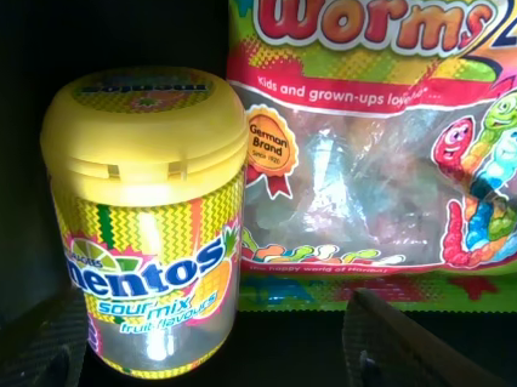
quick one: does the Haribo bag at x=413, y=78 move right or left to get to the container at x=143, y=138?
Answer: Left.
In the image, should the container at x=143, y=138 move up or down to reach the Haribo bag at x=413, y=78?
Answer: Up.
